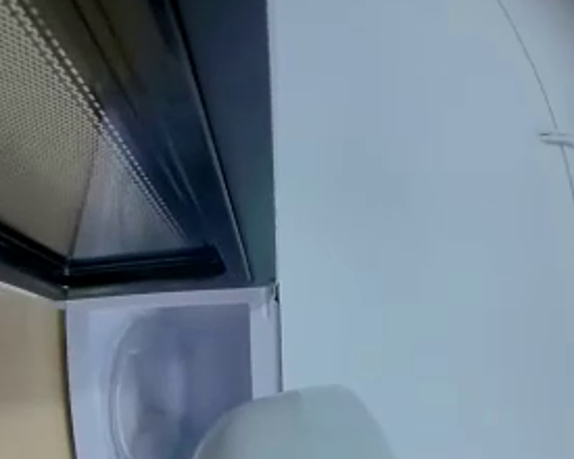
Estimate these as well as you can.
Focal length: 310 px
Q1. Camera distance of pixel column 220, row 167 (millimetres)? Return JSON.
A1. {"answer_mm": 138}

Q2. What's the camera's distance to pixel column 74, row 176 (millimetres)? Return JSON.
A2. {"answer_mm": 136}

Q3. I want to know how far pixel column 142, row 282 is from the camera. [millimetres] Return JSON.
A3. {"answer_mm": 254}

Q4. Need the camera-distance difference: pixel column 46, row 151 minus pixel column 84, row 65. [millimetres] Return JSON.
A4. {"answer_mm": 30}

Q5. Pixel column 88, row 266 and pixel column 84, row 65: distance (millimetres)? Return JSON.
A5. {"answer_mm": 193}

Q6. How far is pixel column 88, row 266 from me, looking through this camera (millimetres)? Return JSON.
A6. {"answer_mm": 231}

